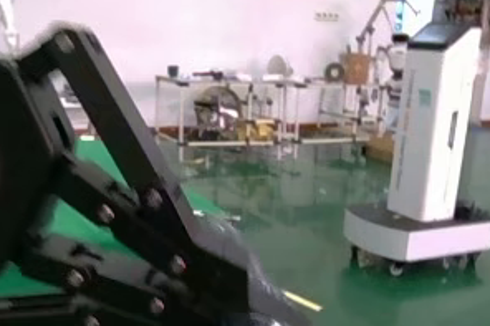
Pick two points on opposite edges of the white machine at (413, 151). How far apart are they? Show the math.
Actual size ~ 96.2 cm
Opposite edges: (405, 55), (423, 260)
Apparent size = sqrt((423 - 405)**2 + (260 - 55)**2) = 206 px
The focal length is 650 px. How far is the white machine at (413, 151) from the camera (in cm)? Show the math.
Depth = focal length * actual size / apparent size = 650 * 96.2 / 206 = 303.5 cm
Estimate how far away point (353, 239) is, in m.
3.196
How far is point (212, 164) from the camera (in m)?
5.446
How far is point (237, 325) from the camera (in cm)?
20.5
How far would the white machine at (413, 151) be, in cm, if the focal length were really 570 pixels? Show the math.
Depth = focal length * actual size / apparent size = 570 * 96.2 / 206 = 266.2 cm
